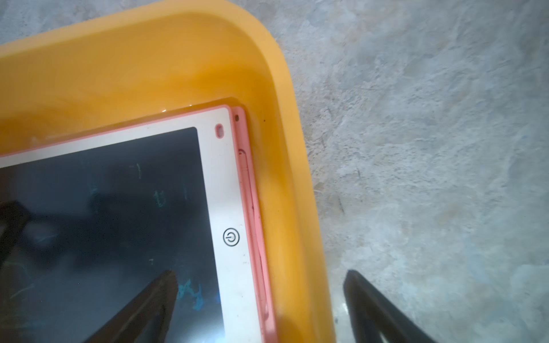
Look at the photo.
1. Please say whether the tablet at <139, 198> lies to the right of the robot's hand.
No.
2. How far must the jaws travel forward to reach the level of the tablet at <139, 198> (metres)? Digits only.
0.055
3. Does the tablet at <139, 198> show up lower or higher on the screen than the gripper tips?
Higher.
